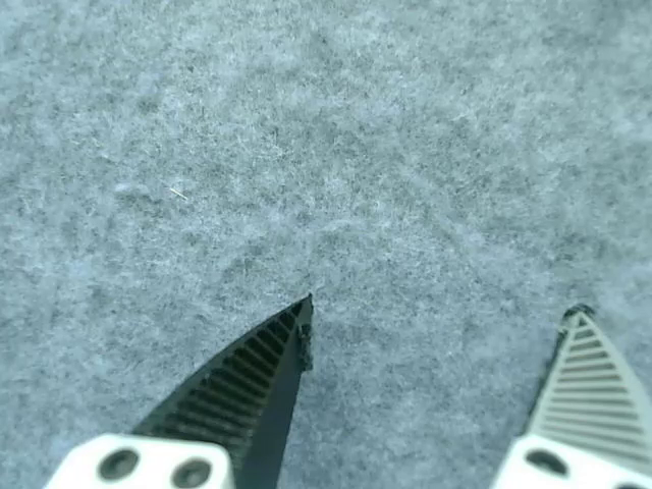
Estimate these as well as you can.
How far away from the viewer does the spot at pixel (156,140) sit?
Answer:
The camera sees the spot at pixel (156,140) at a depth of 14.3 centimetres.
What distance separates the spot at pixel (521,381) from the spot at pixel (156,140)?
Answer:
The straight-line distance between the spot at pixel (521,381) and the spot at pixel (156,140) is 12.9 centimetres.
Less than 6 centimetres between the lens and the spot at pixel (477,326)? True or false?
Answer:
False
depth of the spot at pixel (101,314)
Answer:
Relative to the camera, the spot at pixel (101,314) sits at a depth of 14.2 centimetres.
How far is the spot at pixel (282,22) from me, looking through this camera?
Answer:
The z-distance from the camera to the spot at pixel (282,22) is 14.1 centimetres.
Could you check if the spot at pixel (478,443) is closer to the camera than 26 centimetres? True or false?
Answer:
True
